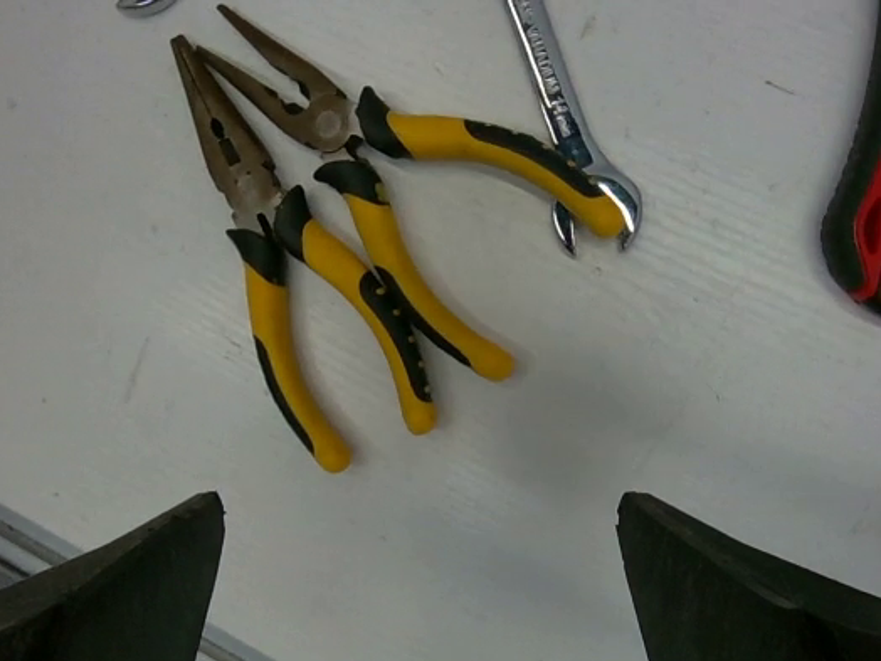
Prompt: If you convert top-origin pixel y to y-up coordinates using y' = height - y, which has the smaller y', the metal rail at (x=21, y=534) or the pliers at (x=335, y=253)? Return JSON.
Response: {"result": "the metal rail"}

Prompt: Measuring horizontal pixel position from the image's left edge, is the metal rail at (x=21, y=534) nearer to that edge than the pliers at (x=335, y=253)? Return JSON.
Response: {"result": "yes"}

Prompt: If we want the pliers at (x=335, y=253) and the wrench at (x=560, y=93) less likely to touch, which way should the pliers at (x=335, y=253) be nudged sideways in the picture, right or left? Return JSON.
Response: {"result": "left"}

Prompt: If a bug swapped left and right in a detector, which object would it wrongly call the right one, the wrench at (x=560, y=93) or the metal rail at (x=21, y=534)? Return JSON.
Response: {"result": "the metal rail"}

